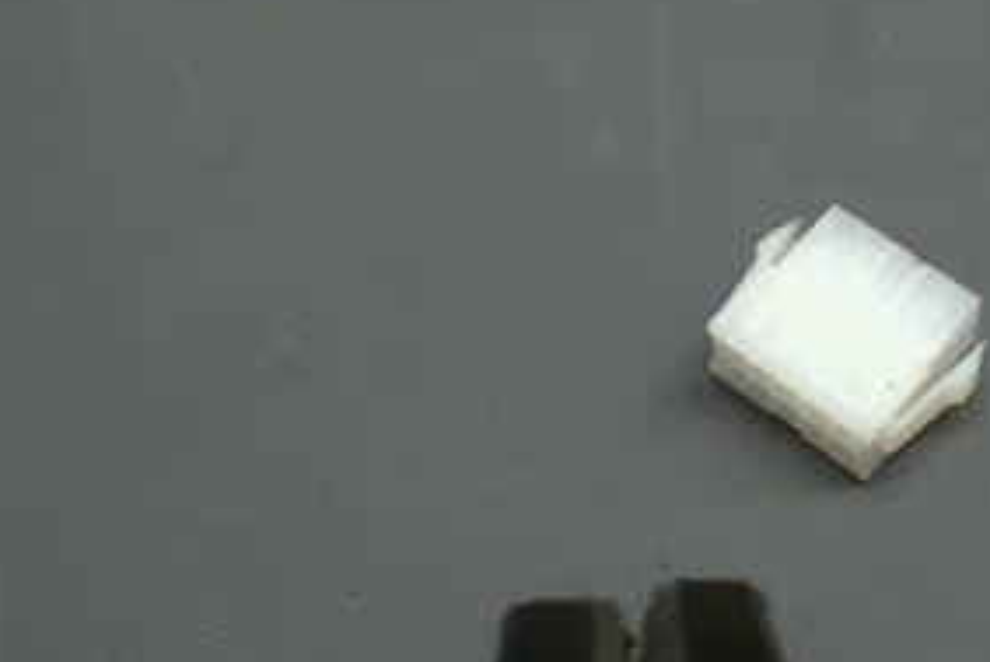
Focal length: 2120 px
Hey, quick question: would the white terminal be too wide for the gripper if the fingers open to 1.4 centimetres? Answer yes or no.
yes
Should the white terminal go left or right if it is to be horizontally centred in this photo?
left
